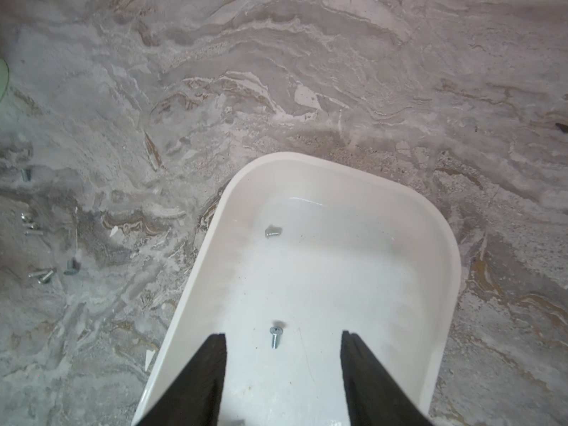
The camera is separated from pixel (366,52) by 10.1 inches.
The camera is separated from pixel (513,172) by 8.2 inches.
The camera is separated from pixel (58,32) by 14.1 inches.
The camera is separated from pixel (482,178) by 8.4 inches.
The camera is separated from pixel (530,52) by 8.8 inches.
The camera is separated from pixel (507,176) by 8.3 inches.
